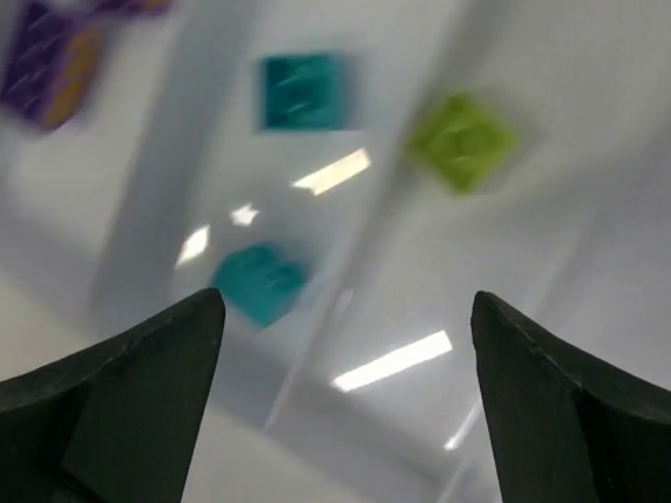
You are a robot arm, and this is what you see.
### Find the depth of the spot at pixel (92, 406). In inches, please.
3.3 inches.

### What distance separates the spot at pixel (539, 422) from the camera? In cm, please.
8.9 centimeters.

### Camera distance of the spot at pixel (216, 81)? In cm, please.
25.1 centimeters.

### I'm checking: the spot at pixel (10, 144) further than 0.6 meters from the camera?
No.

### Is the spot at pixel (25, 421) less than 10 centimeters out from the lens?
Yes.

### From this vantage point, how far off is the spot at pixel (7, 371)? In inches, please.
13.2 inches.

